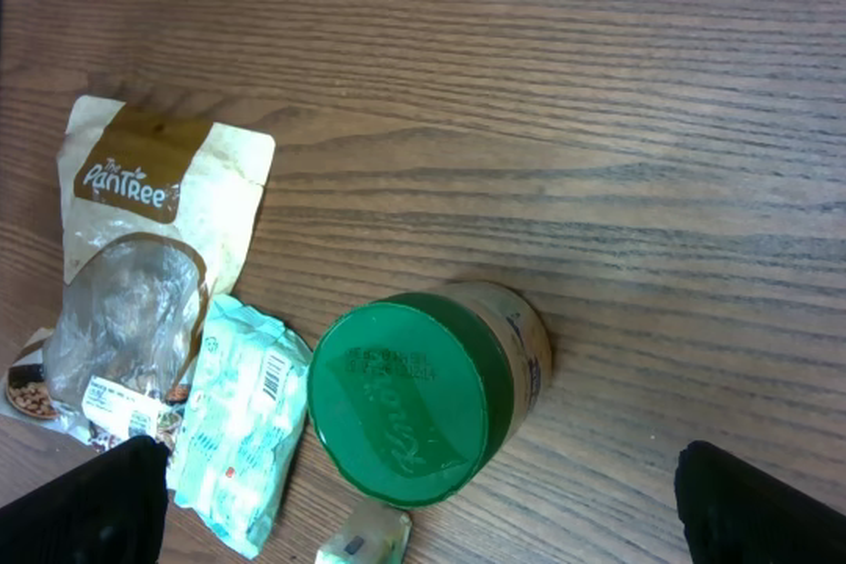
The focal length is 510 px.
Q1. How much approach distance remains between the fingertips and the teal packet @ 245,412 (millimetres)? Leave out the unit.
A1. 148

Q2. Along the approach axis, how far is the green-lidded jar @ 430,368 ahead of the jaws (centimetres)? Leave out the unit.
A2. 5.6

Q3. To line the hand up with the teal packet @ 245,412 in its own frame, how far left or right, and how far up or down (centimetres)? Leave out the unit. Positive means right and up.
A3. [-10.4, -11.0]

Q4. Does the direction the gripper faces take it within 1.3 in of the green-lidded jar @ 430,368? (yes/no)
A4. Yes.

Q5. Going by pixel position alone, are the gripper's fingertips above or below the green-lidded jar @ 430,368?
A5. Below.

